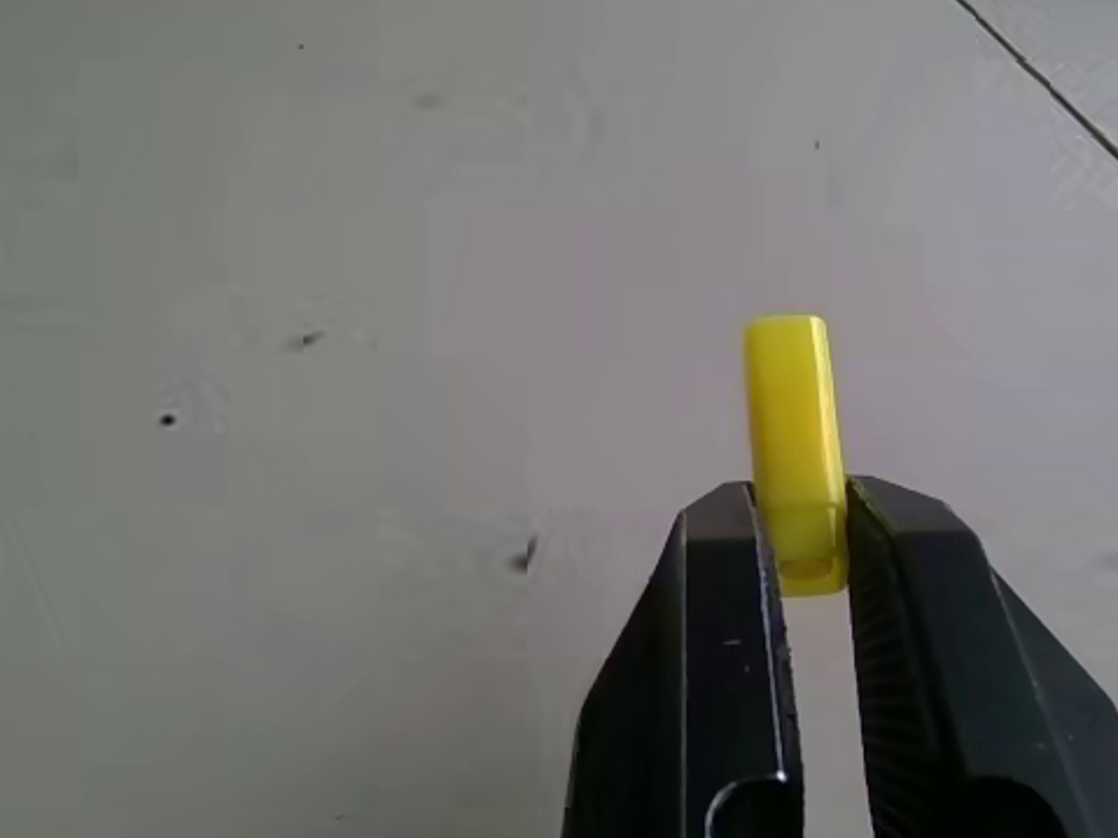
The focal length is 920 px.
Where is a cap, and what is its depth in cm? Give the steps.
Position in the image: (792, 440)
Edge pixels: (787, 317), (807, 596)
Size in pixels = sqrt((807 - 787)^2 + (596 - 317)^2) = 280 px
Physical size ≈ 3.1 cm
Distance from the camera = focal length * physical size / size in pixels = 920 * 3.1 / 280 = 10.2 cm
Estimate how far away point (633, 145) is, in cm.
21.2
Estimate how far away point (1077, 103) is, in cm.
23.6
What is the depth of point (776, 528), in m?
0.09
